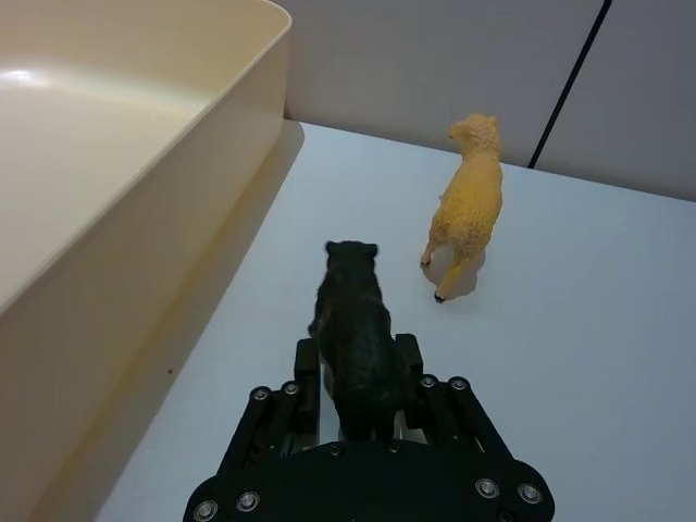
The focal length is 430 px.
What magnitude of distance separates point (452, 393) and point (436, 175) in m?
0.194

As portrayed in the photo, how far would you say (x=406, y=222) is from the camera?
0.889 feet

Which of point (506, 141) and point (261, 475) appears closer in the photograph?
point (261, 475)

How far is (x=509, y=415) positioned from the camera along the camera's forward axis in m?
0.196

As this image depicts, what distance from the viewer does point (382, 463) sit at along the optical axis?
10.9cm

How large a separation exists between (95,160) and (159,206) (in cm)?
15.6

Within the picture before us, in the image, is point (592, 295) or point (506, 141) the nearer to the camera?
point (592, 295)

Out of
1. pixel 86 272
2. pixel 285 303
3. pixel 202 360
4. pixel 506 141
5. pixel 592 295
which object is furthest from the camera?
pixel 506 141

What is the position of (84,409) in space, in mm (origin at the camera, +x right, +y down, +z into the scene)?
(-94, 53, 150)

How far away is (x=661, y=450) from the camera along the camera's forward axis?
7.65 inches

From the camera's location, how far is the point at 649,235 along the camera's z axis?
0.293m

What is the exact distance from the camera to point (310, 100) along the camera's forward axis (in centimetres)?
33.7

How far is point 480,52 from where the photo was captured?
0.293 m

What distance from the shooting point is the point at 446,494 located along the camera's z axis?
0.327 ft

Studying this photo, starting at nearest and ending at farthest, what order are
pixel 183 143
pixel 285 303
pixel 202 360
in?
pixel 183 143
pixel 202 360
pixel 285 303

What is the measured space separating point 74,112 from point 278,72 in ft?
0.538

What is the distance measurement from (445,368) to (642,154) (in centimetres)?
24.5

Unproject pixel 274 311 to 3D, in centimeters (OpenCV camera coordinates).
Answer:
(-3.8, 2.6, 21.7)

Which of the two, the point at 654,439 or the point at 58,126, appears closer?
the point at 654,439

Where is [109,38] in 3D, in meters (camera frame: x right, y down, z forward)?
(-0.176, -0.162, 0.308)

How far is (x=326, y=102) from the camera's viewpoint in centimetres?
33.7

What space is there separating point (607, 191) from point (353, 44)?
0.218m

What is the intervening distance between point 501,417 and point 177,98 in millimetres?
307
